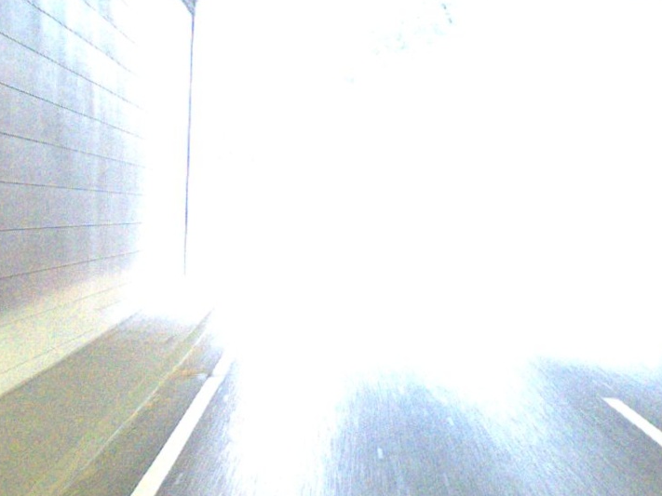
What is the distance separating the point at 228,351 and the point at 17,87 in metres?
5.18

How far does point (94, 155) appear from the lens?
13.3 metres

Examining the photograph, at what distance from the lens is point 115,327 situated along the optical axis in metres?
14.9

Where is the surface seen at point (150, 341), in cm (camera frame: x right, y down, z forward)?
(-166, 82, 1401)

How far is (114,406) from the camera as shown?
1002 cm

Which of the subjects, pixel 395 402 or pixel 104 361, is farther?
pixel 104 361

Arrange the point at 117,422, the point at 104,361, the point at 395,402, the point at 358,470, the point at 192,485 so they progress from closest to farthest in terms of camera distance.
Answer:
1. the point at 192,485
2. the point at 358,470
3. the point at 117,422
4. the point at 395,402
5. the point at 104,361

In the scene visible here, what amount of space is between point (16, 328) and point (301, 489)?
3112 millimetres

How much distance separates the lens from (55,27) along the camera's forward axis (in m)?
11.3

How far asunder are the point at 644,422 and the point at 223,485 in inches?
133

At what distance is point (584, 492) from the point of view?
25.5 feet

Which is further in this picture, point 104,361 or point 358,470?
point 104,361

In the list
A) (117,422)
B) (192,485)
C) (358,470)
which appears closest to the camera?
(192,485)

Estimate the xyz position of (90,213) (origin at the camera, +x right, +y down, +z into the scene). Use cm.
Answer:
(-208, -28, 1317)

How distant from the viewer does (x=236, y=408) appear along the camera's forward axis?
10.9m

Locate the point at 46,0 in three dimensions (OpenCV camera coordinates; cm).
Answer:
(-204, -170, 1086)

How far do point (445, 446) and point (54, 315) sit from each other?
3674 mm

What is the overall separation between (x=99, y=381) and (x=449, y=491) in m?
4.07

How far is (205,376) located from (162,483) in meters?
4.70

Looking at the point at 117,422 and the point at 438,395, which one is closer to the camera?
the point at 117,422

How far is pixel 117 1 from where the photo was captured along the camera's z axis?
1430 centimetres

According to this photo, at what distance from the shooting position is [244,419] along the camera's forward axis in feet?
33.9

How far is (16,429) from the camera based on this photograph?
350 inches
